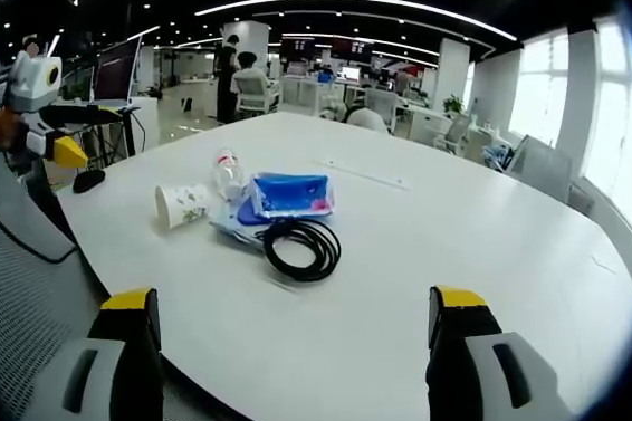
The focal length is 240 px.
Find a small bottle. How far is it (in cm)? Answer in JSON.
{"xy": [227, 169], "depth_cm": 44.8}
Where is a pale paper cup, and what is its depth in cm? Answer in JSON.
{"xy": [180, 204], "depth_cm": 33.3}
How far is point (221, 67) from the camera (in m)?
3.221
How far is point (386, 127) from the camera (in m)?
2.580
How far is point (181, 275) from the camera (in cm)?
27.2
